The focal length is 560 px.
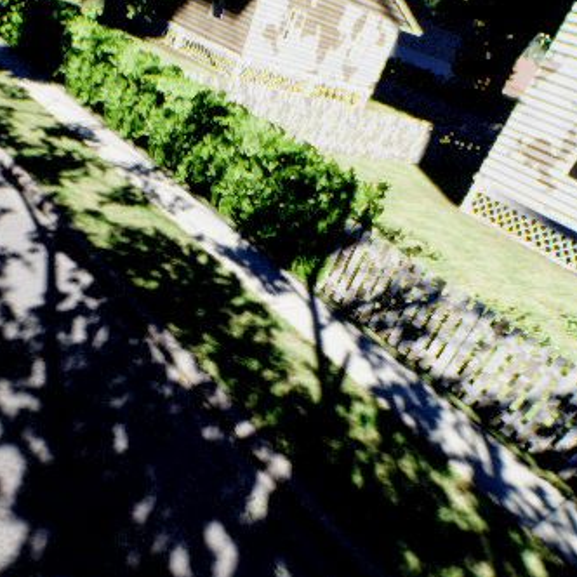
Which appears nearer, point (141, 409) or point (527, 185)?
point (141, 409)

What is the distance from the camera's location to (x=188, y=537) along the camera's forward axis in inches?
168

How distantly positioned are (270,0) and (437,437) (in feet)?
77.5

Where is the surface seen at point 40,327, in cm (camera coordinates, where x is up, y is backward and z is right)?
(-44, -580, -274)

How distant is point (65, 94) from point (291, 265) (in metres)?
8.38

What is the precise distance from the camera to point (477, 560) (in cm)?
522

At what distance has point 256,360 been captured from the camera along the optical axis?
6.68 meters

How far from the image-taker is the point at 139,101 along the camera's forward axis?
12.3 metres

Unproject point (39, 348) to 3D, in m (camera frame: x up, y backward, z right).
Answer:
(-0.63, -5.50, -2.62)

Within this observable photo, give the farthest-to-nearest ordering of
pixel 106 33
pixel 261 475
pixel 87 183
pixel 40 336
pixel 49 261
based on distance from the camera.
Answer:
pixel 106 33 → pixel 87 183 → pixel 49 261 → pixel 40 336 → pixel 261 475

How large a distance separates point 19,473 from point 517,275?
512 inches

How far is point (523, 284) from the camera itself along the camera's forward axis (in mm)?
14084

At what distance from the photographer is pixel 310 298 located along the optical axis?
28.9ft

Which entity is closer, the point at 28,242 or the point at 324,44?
the point at 28,242

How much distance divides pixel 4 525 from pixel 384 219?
1233 centimetres

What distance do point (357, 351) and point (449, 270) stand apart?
5831 millimetres

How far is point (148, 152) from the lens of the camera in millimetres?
12617

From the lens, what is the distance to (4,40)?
1732cm

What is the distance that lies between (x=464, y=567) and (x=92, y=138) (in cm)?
1053

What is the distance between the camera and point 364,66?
31895mm

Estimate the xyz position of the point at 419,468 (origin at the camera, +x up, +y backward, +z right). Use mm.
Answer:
(-1943, -6086, 1367)

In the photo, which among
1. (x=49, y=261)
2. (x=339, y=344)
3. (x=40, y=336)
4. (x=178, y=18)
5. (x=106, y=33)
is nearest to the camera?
(x=40, y=336)
